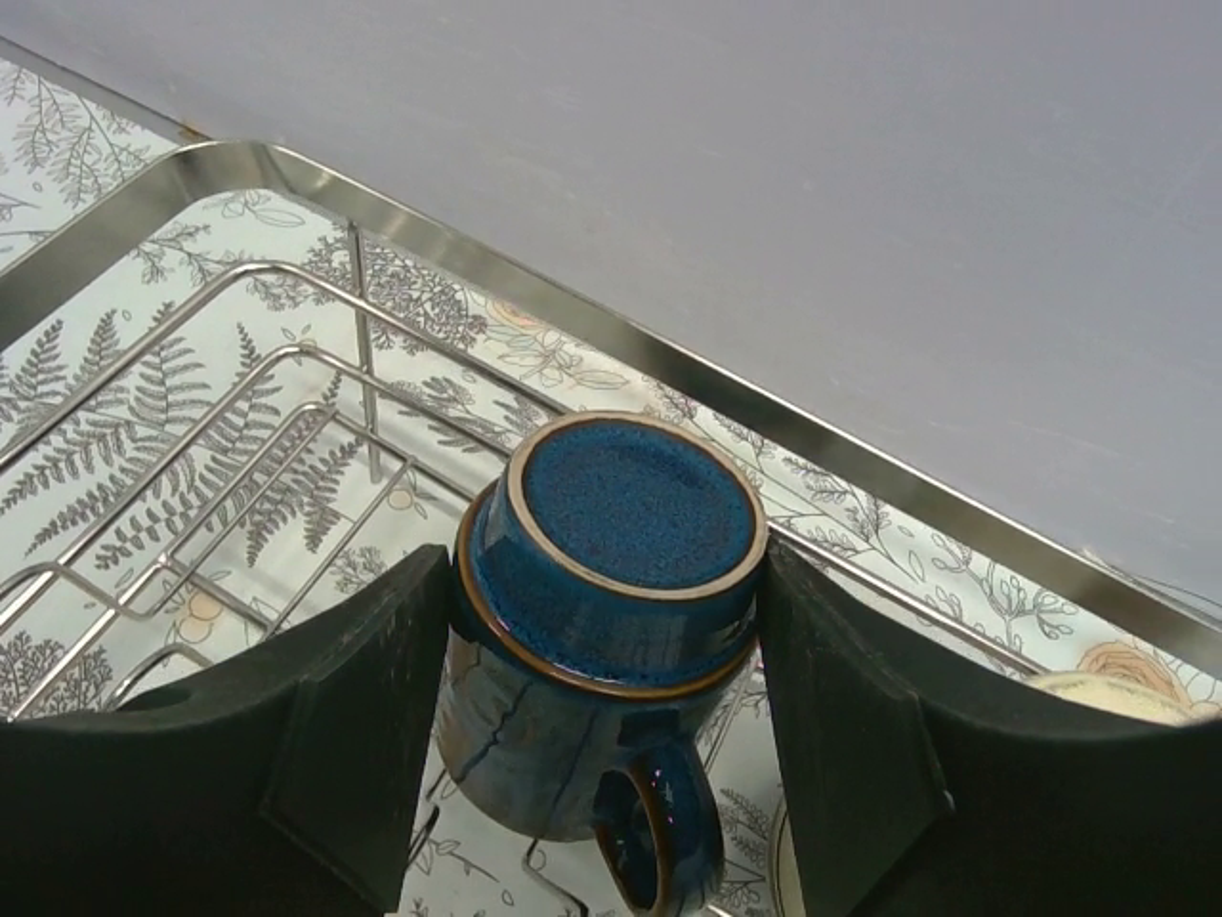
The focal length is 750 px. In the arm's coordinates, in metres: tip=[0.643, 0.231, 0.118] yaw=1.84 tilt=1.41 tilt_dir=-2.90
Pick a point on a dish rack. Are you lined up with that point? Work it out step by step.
Dish rack: at (58, 268)
Going straight down, the gripper lands at: (604, 563)
Offset right in the picture ≈ -0.117 m
Offset up in the picture ≈ 0.055 m
Picture right, in the arm's axes = (cos(yaw), sin(yaw)) = (cos(1.84), sin(1.84)) = (-0.266, 0.964)
Picture up, in the arm's axes = (-sin(yaw), cos(yaw)) = (-0.964, -0.266)
Move = offset right · picture right + offset up · picture up = -0.117 · (-0.266, 0.964) + 0.055 · (-0.964, -0.266) = (-0.022, -0.127) m
Goal = tip + move = (0.643, 0.231) + (-0.022, -0.127) = (0.621, 0.104) m
Length of the move = √((-0.022)² + (-0.127)²) = 0.129 m
Lined up (within 0.02 m)? 0.129 ≥ 0.02, so no
